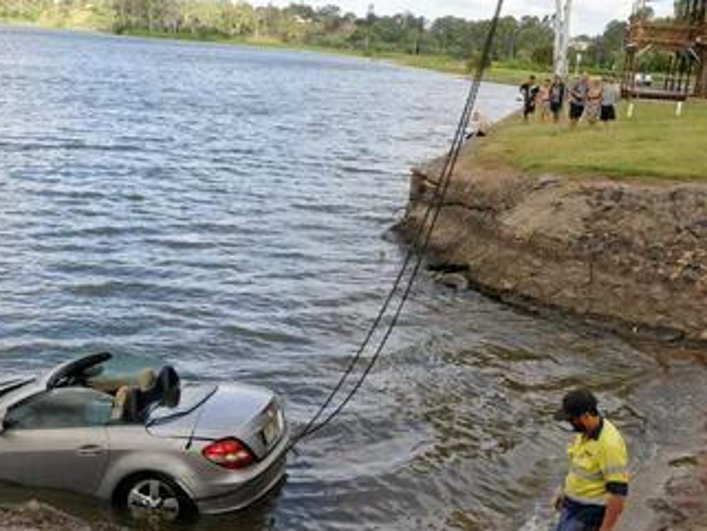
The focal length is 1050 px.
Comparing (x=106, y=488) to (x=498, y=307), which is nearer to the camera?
(x=106, y=488)

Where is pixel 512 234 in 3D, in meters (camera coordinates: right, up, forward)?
(3.38, 0.66, 22.38)

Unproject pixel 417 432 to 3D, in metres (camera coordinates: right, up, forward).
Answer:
(0.86, -2.25, 14.04)

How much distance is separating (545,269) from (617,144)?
22.7 feet

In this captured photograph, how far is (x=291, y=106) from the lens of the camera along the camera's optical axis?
75815 mm

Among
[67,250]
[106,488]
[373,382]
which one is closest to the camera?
[106,488]

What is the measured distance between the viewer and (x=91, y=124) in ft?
180

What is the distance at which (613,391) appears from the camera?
51.9 feet

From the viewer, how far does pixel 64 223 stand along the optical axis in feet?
90.5

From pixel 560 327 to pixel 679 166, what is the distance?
19.3 feet

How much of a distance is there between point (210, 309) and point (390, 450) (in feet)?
24.5

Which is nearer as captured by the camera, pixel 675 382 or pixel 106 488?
pixel 106 488

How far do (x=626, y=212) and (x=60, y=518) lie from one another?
14048 millimetres

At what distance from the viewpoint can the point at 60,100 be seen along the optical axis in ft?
223

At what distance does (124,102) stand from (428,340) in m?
55.7

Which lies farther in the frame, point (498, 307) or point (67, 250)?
point (67, 250)

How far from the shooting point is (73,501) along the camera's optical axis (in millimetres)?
10938

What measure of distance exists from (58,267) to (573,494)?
16.8m

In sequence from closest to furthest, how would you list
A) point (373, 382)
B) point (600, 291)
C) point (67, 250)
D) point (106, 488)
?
point (106, 488) → point (373, 382) → point (600, 291) → point (67, 250)

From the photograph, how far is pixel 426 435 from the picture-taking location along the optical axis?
45.8 ft

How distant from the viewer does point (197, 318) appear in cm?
1929

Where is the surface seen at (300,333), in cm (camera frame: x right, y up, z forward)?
(-95, -123, 1877)

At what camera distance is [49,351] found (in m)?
16.8
